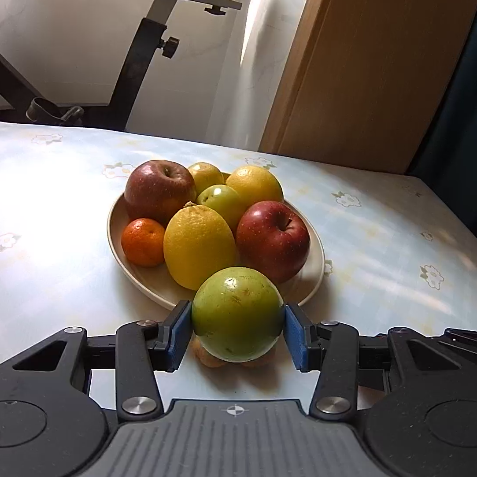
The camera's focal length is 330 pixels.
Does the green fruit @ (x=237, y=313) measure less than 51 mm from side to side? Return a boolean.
true
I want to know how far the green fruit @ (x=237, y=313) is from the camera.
126 mm
